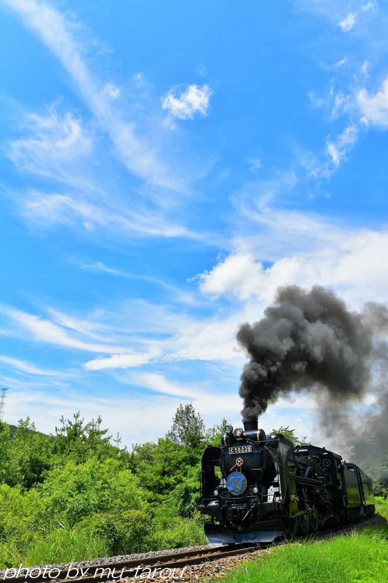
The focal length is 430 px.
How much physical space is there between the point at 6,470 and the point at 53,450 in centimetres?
512

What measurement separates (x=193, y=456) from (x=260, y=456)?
18.7 m

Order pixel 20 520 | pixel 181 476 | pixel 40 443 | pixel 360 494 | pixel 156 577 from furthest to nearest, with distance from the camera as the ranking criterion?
1. pixel 40 443
2. pixel 181 476
3. pixel 360 494
4. pixel 20 520
5. pixel 156 577

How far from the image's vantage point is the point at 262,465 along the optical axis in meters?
10.4

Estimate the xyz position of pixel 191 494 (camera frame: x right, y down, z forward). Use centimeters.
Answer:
(-10, 1042, 2178)

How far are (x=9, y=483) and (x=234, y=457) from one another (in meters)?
25.1

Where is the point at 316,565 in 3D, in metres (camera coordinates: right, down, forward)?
(1.97, 4.40, 6.84)

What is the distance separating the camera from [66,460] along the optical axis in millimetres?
30318

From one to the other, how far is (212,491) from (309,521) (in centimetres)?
303

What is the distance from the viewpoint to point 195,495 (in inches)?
848

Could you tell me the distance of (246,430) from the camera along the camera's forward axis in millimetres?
12541

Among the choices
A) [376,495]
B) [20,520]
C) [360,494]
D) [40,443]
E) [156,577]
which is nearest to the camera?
[156,577]

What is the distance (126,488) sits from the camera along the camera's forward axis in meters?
14.3

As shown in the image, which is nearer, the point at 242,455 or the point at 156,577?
the point at 156,577

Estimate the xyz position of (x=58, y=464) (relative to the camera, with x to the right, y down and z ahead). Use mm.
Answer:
(-9648, 12334, 30349)

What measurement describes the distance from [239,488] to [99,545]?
13.5ft

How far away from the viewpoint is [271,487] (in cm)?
1014

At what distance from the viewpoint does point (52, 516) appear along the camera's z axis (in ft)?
48.6

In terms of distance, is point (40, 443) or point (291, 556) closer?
point (291, 556)

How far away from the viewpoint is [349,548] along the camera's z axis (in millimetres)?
8462

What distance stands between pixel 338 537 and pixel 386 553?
6.52 feet

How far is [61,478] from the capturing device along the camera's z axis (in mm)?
22261

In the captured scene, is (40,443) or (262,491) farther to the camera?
(40,443)
